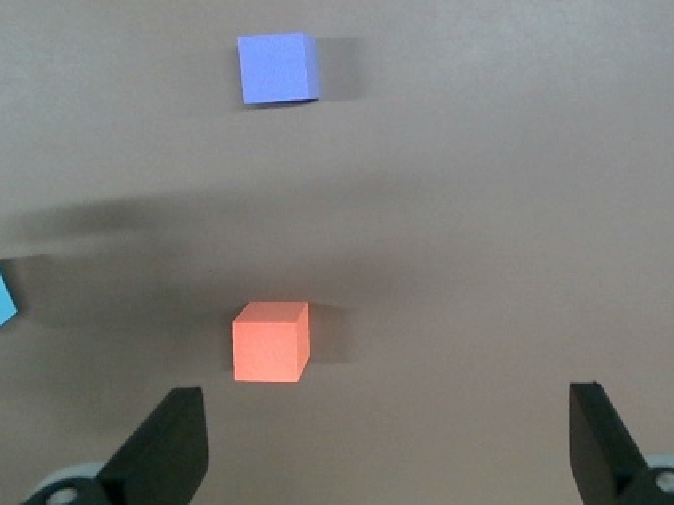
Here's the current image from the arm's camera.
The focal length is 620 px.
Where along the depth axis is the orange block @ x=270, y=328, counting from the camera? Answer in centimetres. about 59.1 cm
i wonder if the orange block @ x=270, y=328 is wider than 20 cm no
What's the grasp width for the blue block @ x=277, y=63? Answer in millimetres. about 66 mm
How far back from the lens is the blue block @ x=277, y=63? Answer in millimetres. about 550 mm
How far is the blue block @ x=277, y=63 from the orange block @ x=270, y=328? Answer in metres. about 0.251 m
